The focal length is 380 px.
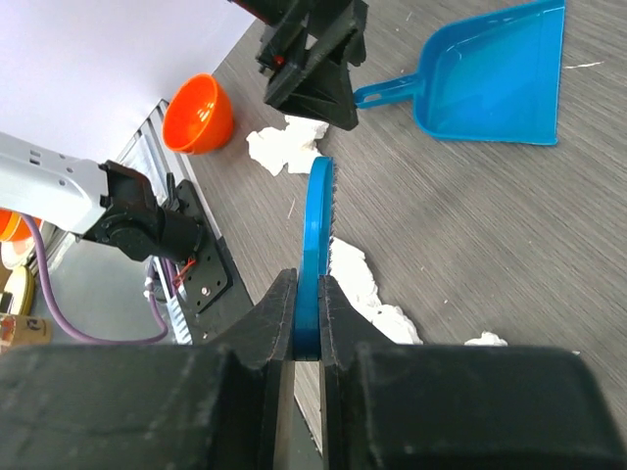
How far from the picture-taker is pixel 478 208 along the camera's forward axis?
0.316m

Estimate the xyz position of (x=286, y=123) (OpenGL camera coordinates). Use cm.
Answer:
(-3.5, 13.7, -47.6)

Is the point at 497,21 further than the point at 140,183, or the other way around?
the point at 140,183

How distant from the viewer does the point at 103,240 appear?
0.408 meters

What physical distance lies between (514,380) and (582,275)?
0.939 ft

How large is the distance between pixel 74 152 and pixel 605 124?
0.764 m

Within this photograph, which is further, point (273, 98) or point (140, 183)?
point (140, 183)

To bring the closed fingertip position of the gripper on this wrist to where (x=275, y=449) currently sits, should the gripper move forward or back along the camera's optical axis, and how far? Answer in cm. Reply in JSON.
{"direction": "back", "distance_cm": 7.5}

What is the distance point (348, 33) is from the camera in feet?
0.773

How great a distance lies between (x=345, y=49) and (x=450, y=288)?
0.652 ft

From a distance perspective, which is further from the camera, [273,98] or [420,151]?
[420,151]

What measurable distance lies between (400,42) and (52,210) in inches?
15.28

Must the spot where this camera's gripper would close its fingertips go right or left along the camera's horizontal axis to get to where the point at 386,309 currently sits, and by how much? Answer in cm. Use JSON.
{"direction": "right", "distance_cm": 6.4}

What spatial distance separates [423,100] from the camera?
360 mm

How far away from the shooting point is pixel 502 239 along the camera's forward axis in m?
0.299

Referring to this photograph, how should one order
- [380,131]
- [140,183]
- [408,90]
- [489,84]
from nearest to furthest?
[489,84] → [408,90] → [380,131] → [140,183]

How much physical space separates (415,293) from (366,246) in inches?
2.61

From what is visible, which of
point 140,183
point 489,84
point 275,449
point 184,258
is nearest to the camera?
point 275,449

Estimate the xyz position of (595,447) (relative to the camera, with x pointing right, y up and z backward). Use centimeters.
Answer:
(2.1, -1.6, -2.9)

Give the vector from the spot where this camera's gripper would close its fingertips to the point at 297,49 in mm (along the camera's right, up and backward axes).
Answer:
(-10, 150, -122)

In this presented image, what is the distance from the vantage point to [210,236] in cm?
49.6

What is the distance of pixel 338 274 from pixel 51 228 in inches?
28.92

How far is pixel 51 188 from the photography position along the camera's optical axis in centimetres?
34.4

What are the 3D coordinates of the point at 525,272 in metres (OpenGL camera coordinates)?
(0.157, -0.028, -0.284)

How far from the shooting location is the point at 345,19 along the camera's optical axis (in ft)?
0.757

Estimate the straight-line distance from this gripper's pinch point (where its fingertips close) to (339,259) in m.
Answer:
0.214

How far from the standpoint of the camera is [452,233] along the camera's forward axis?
0.323m
